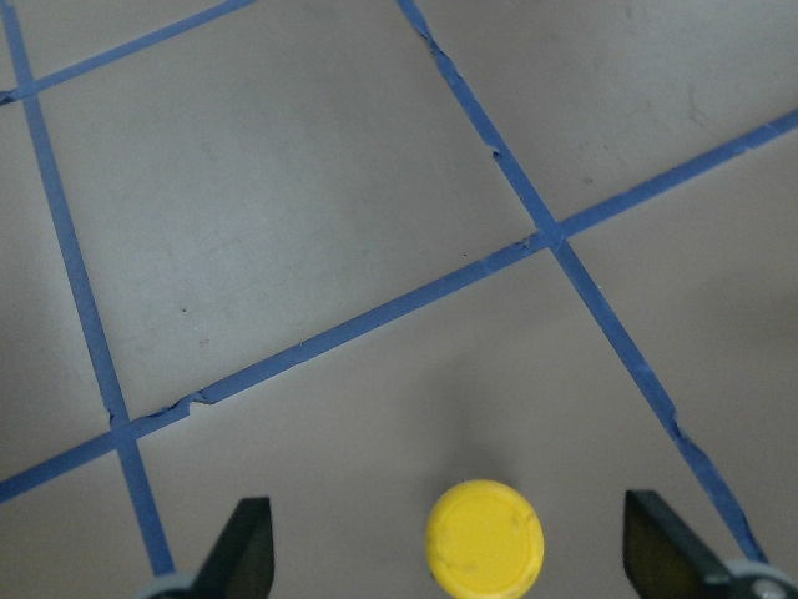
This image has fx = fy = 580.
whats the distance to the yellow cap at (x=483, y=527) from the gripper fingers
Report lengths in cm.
4.0 cm

